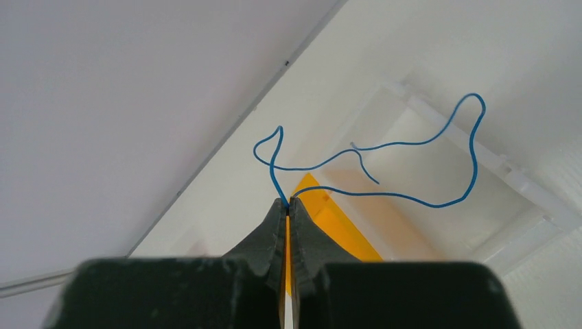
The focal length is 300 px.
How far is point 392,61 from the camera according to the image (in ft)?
1.105

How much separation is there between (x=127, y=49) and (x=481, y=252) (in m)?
0.433

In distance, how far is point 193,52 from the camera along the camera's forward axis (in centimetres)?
38.5

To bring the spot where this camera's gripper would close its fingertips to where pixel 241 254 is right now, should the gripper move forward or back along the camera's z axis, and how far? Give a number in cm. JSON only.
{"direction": "back", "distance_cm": 7.6}

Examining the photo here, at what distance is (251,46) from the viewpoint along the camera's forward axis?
41.3 centimetres

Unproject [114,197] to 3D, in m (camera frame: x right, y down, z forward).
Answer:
(-0.343, 0.068, 0.588)

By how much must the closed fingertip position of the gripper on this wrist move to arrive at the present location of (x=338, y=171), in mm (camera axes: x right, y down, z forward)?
(57, -9, 175)

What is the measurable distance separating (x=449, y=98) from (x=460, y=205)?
0.108 meters

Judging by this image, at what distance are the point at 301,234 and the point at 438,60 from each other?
0.288m

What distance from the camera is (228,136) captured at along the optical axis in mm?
543

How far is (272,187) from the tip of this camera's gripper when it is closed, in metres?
0.312

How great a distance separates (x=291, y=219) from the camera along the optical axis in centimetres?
11.0

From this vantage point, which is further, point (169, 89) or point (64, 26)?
point (169, 89)

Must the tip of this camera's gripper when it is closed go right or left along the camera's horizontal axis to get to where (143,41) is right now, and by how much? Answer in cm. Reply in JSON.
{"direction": "left", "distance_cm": 16.6}

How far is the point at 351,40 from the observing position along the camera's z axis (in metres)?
0.375

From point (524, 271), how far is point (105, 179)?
23.78 inches

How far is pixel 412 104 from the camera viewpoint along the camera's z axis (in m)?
0.241

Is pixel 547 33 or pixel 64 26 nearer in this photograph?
pixel 547 33

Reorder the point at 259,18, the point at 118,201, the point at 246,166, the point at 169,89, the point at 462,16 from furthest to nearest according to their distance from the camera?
the point at 118,201, the point at 246,166, the point at 169,89, the point at 259,18, the point at 462,16

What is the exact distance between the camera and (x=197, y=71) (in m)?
0.413

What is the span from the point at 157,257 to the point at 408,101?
2.232 feet

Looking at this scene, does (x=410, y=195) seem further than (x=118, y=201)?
No

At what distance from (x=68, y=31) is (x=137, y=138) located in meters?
0.197

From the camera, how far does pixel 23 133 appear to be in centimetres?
38.5

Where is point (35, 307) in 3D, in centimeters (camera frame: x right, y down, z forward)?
(-63.1, 36.5, 74.0)

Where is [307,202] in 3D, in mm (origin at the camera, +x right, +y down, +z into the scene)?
(23, 45, 341)

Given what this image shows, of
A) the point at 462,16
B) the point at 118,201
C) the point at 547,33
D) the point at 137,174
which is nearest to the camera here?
the point at 547,33
